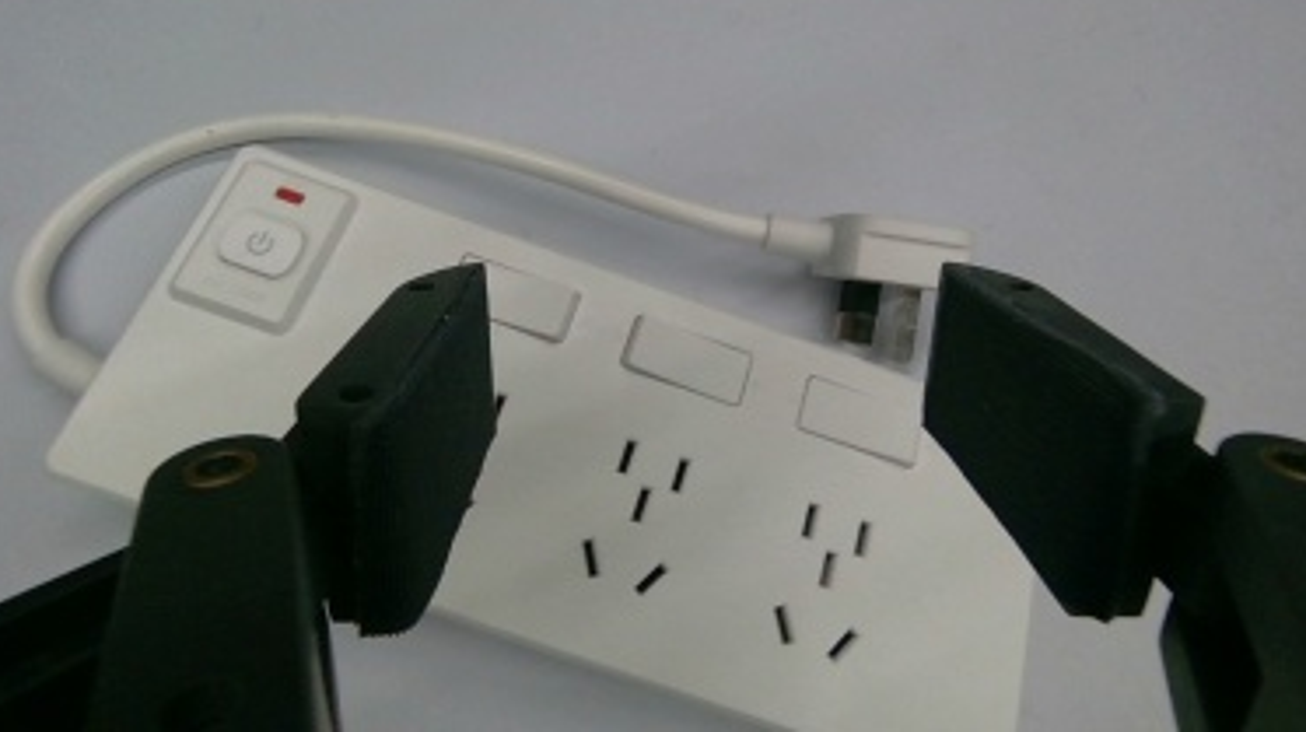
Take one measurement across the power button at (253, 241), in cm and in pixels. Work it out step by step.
Real size ≈ 1.7 cm
Edge pixels: (226, 231), (295, 257)
Apparent size = √((295 - 226)² + (257 - 231)²) = 74 px
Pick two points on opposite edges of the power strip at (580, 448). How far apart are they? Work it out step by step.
Real size ≈ 8.2 cm
Edge pixels: (515, 635), (638, 285)
Apparent size = √((638 - 515)² + (635 - 285)²) = 371 px
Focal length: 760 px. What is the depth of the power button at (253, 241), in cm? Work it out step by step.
Distance = focal length × real size / apparent size = 760 × 1.7 / 74 = 17.5 cm
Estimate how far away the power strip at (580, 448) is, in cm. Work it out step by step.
Distance = focal length × real size / apparent size = 760 × 8.2 / 371 = 16.8 cm
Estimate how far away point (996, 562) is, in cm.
17.4
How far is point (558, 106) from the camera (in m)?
0.227
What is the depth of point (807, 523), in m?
0.172
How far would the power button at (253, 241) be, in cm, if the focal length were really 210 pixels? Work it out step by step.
Distance = focal length × real size / apparent size = 210 × 1.7 / 74 = 4.8 cm
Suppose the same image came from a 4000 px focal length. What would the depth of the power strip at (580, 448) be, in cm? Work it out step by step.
Distance = focal length × real size / apparent size = 4000 × 8.2 / 371 = 88.4 cm
